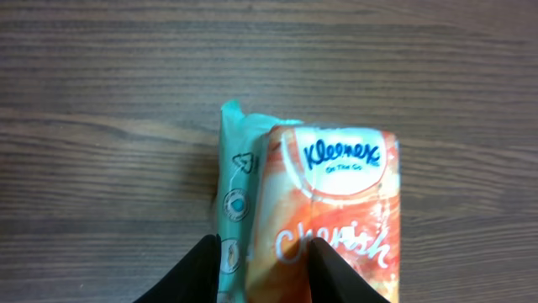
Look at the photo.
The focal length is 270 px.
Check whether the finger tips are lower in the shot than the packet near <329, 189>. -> Yes
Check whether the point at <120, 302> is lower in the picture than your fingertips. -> Yes
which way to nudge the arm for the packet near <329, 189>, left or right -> Right!
